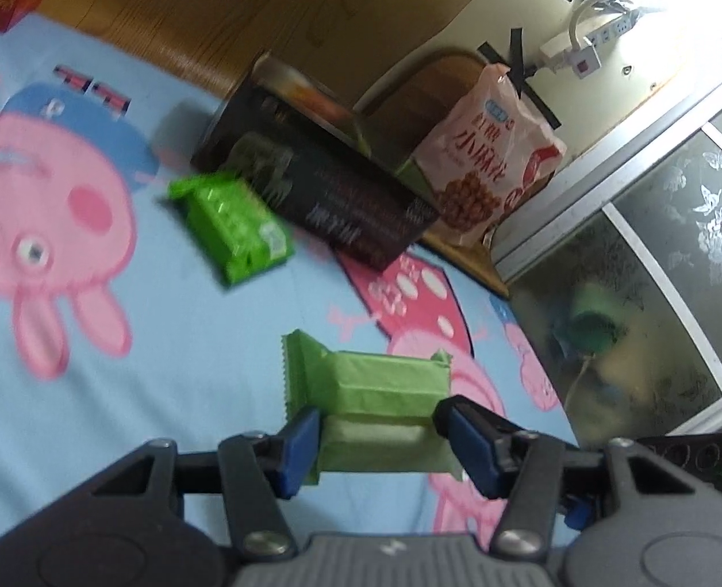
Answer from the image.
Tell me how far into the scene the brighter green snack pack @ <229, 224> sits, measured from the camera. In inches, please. approx. 10.0 inches
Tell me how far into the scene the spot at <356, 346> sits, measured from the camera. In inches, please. approx. 11.8 inches
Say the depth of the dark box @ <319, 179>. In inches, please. approx. 12.6 inches
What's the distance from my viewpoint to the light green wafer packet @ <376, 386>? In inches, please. approx. 5.8 inches
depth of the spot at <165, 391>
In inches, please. approx. 6.9 inches
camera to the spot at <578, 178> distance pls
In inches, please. approx. 27.6 inches
